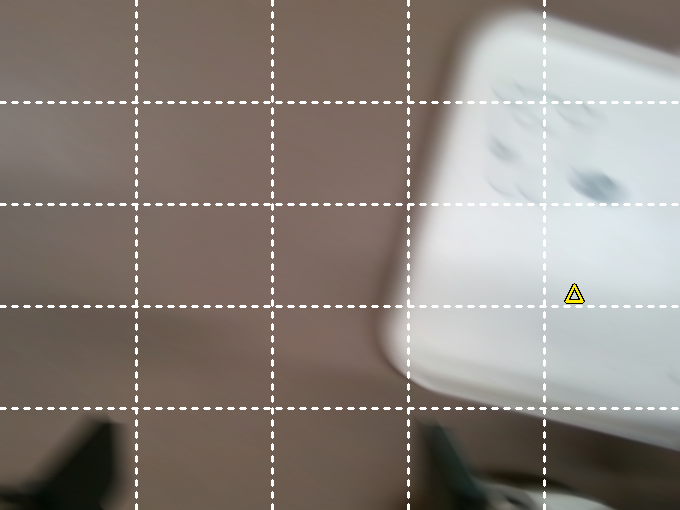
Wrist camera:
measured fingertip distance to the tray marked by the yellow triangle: 8.8 inches
